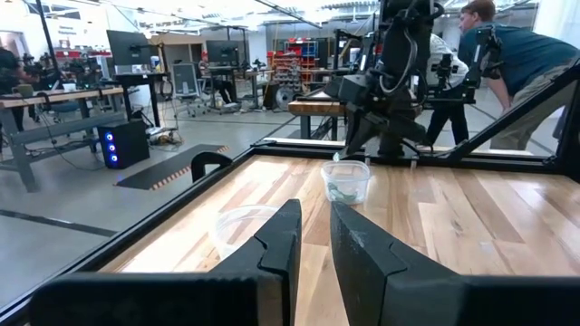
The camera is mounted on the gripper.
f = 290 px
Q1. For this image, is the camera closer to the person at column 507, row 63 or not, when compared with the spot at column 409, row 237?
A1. no

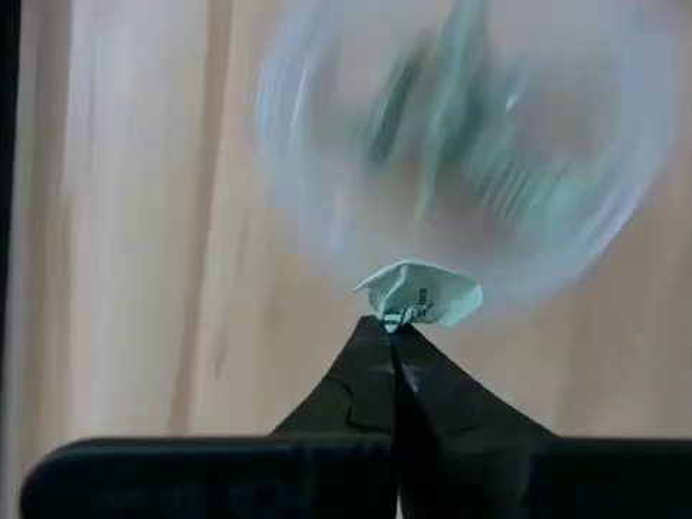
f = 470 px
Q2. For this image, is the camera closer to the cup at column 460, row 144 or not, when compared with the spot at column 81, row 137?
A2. yes

